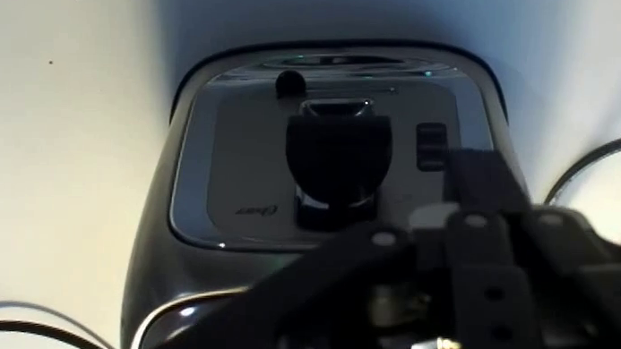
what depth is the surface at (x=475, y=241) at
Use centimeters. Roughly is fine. ~12 cm
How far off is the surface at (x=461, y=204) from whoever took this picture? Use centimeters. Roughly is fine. ~14 cm
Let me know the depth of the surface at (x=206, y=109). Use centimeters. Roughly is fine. ~28 cm
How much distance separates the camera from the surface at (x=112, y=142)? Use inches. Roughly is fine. ~15 in
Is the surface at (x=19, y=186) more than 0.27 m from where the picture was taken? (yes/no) yes
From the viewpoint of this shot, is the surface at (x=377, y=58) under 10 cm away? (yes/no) no
